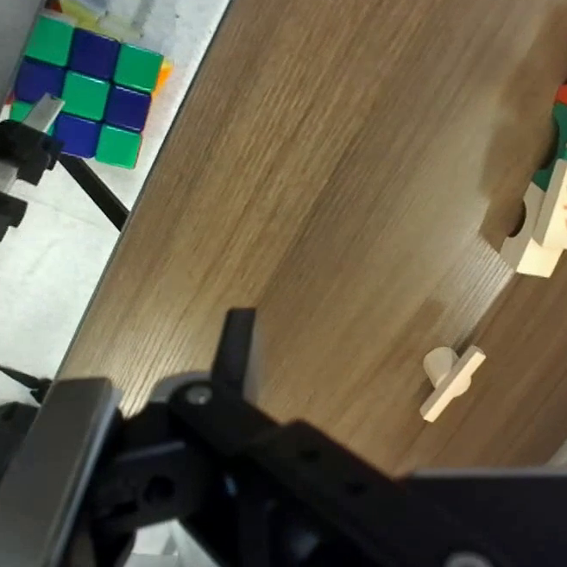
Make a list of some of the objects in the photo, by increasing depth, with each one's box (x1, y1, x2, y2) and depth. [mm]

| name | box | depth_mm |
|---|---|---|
| wooden block | [501, 183, 563, 278] | 461 |
| wooden block | [419, 346, 486, 422] | 498 |

